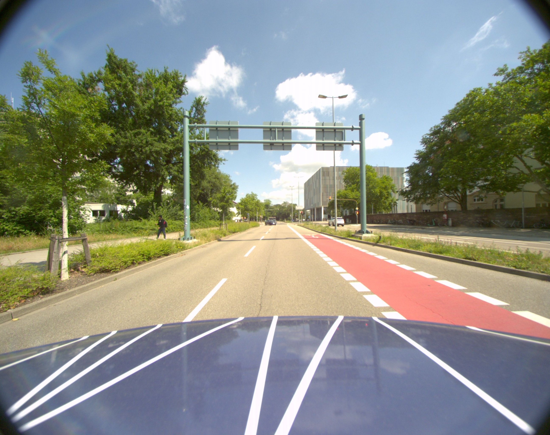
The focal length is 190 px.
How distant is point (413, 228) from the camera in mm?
27987

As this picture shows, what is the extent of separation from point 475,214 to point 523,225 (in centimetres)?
445

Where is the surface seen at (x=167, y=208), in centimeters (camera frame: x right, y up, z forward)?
(-1229, 133, 2194)

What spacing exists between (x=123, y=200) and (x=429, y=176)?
206ft

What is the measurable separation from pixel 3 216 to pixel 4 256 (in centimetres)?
512

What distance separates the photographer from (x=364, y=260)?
703 cm

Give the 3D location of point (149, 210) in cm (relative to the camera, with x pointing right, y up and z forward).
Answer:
(-1393, 98, 2120)

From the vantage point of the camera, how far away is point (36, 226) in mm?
11534

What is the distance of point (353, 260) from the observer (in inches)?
279

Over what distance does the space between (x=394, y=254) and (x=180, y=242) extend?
10.7m

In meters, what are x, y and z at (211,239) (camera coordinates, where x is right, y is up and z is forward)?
(-4.39, -1.36, 13.14)

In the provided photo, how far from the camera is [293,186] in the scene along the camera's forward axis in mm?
75743

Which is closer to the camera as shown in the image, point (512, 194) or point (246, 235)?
point (246, 235)

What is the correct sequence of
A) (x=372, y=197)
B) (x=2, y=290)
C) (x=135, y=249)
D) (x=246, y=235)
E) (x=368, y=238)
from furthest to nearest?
(x=372, y=197)
(x=246, y=235)
(x=368, y=238)
(x=135, y=249)
(x=2, y=290)

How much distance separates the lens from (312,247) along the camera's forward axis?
10309 mm

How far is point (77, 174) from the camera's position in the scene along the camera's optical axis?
18.3ft

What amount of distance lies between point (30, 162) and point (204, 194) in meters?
31.5

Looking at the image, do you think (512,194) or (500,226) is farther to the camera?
(512,194)

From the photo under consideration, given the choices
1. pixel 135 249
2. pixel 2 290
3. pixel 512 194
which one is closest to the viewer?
pixel 2 290

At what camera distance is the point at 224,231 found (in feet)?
57.1

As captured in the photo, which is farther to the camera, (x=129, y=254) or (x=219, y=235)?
(x=219, y=235)

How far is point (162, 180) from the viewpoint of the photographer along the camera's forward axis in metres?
20.2

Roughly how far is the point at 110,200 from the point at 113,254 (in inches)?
2089
